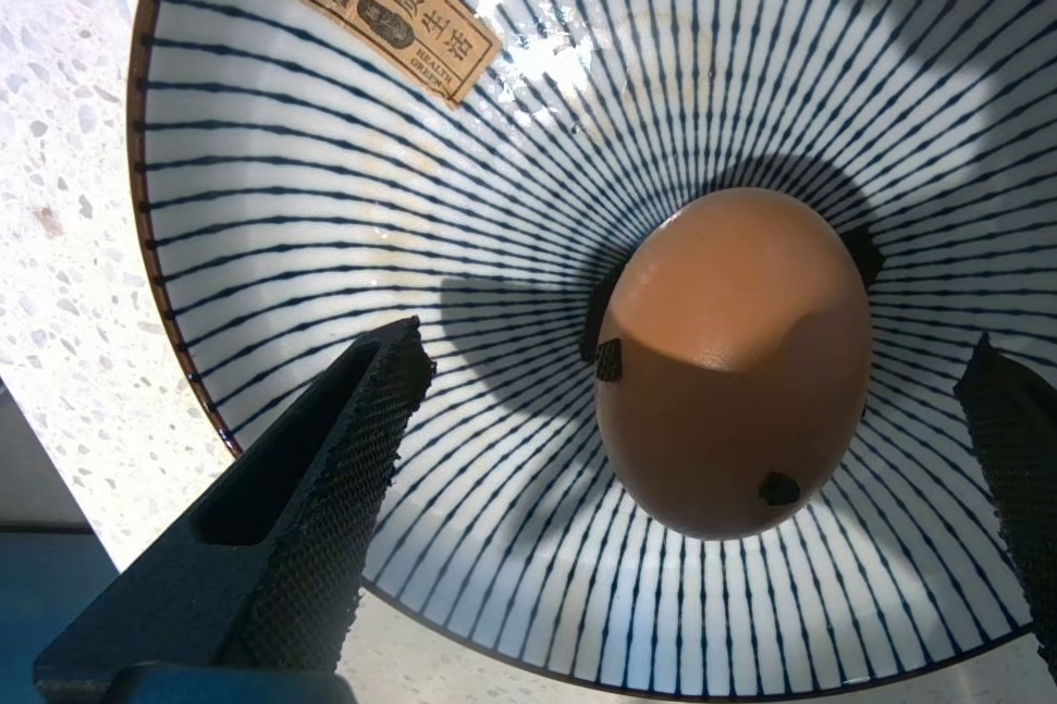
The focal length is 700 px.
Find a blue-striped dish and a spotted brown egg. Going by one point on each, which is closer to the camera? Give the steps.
Blue-striped dish: at (361, 164), depth ~ 12.1 cm
Spotted brown egg: at (733, 360), depth ~ 9.6 cm
Comparison: 9.6 < 12.1
Closer to the camera: spotted brown egg
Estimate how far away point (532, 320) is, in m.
0.140
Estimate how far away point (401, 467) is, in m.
0.153
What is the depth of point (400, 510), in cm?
15.4
